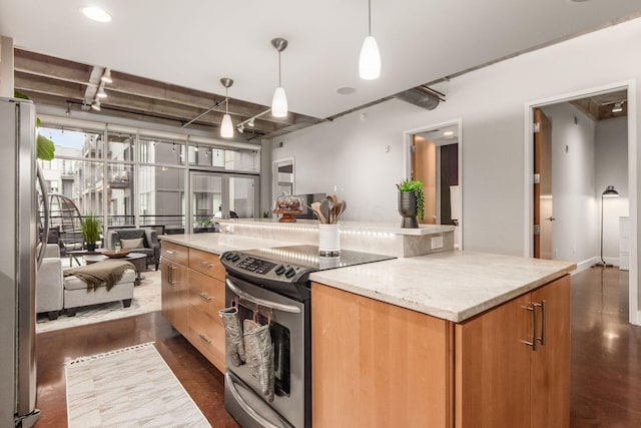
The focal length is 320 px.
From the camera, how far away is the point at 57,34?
2566 millimetres

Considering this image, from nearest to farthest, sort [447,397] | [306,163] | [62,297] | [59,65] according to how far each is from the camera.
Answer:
[447,397], [62,297], [59,65], [306,163]

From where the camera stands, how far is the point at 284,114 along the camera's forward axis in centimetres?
258

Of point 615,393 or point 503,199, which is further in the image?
point 503,199

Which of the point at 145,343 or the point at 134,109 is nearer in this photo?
the point at 145,343

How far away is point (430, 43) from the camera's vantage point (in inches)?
107

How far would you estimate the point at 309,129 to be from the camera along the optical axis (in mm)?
6852

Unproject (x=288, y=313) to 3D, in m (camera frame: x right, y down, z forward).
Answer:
(-0.14, 0.44, 1.41)

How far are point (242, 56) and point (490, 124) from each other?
120 inches

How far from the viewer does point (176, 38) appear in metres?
2.63

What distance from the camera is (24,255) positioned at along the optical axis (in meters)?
1.69

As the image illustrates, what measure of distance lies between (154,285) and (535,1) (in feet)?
17.9

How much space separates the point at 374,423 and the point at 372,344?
0.27 m

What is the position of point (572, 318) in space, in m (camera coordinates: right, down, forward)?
(2.64, 1.09, 3.31)

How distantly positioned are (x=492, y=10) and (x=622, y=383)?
107 inches

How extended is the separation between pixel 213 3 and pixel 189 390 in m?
2.62

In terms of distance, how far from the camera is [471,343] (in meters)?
0.90

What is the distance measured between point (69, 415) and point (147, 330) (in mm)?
1308

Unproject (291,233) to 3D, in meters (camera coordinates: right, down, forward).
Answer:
(-0.23, 0.16, 2.60)

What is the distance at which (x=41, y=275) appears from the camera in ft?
10.5

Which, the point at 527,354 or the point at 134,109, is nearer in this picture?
the point at 527,354

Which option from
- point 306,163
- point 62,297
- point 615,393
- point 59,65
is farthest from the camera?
point 306,163

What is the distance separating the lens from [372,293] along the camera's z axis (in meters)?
1.09
